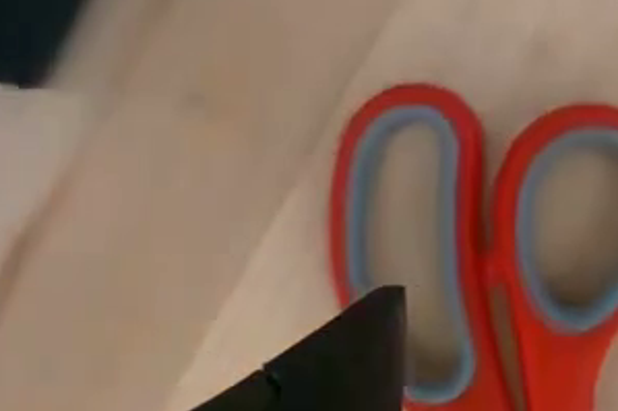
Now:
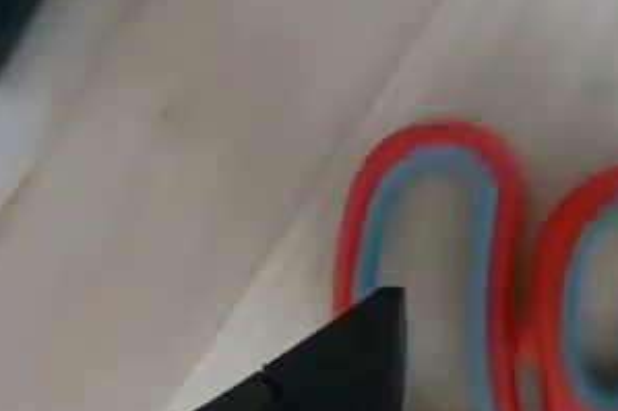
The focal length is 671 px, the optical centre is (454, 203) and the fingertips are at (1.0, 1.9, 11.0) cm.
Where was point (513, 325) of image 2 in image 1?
[480, 254]
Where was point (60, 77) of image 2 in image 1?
[97, 76]
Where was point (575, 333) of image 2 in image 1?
[534, 258]
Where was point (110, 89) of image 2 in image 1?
[138, 83]
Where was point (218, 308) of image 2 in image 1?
[234, 262]
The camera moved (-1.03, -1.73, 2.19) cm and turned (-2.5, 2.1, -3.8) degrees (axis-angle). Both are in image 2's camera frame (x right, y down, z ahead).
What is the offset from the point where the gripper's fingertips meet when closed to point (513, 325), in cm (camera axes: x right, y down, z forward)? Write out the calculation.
Same point in image 1: (480, 254)
Lens distortion: small
With the camera's turn undone = (480, 254) rotated by (2.5, -2.1, 3.8) degrees = (453, 225)
Disparity in y = 225 - 325 = -100 px
Pixels from centre = 225 - 203 = 22 px
Depth = (focal length * move down - pixels from centre * move ahead) / disparity = (671 * (-1.73) - 22 * 2.19) / (-100) = (-1160.83 - 48.18) / (-100) = -1209.01 / (-100) = 12.1 cm
Right of the camera = (x - centre x) * depth / focal length = (513 - 454) * 12.1 / 671 = 1.1 cm
Down from the camera = (y - centre y) * depth / focal length = (325 - 203) * 12.1 / 671 = 2.2 cm
From the fingertips = (right, down, depth) - fingertips = (1.1, 2.2, 12.1) - (1.0, 1.9, 11.0) = (0.1, 0.3, 1.1) cm
Between the fingers? maybe
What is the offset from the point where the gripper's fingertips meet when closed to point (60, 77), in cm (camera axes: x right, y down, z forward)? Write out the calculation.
Same point in image 1: (97, 76)
Lens distortion: small
With the camera's turn undone = (97, 76) rotated by (2.5, -2.1, 3.8) degrees = (72, 17)
Disparity in y = 17 - 77 = -60 px
Pixels from centre = 17 - 203 = -186 px
Depth = (focal length * move down - pixels from centre * move ahead) / disparity = (671 * (-1.73) - (-186) * 2.19) / (-60) = (-1160.83 - (-407.34)) / (-60) = -753.49 / (-60) = 12.6 cm
Right of the camera = (x - centre x) * depth / focal length = (60 - 454) * 12.6 / 671 = -7.4 cm
Down from the camera = (y - centre y) * depth / focal length = (77 - 203) * 12.6 / 671 = -2.4 cm
From the fingertips = (right, down, depth) - fingertips = (-7.4, -2.4, 12.6) - (1.0, 1.9, 11.0) = (-8.4, -4.3, 1.6) cm
Between the fingers? no
